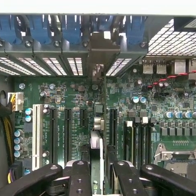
The estimated depth of the green motherboard @ (170, 102) from the camera is 23 centimetres.
The spot at pixel (5, 85) and the green motherboard @ (170, 102) are 23 centimetres apart.
The spot at pixel (5, 85) is more remote from the camera than the spot at pixel (63, 186) by 11 centimetres.
The range from the camera to the spot at pixel (137, 179) is 9 centimetres.
The distance between the lens and the spot at pixel (36, 159) is 20 centimetres.
